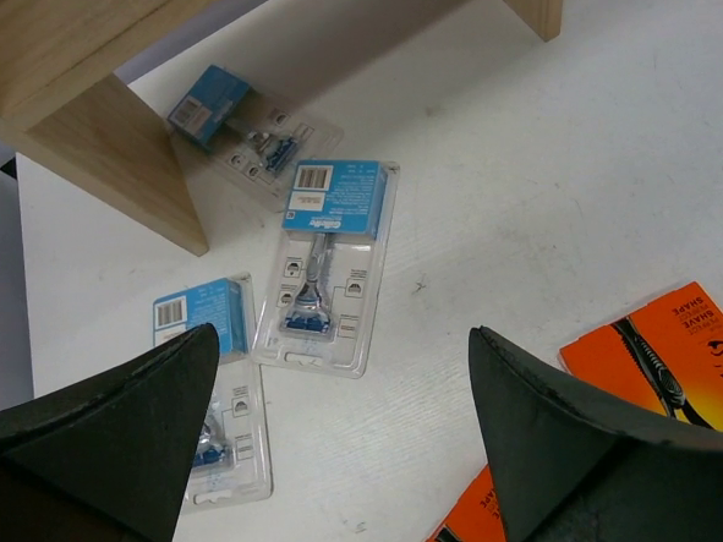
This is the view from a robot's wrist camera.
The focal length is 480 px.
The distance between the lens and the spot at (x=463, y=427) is 351 mm.
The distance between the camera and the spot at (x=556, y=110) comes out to 412 mm.
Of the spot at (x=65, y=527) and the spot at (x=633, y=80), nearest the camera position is the spot at (x=65, y=527).
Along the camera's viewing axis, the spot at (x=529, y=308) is 365 mm out.
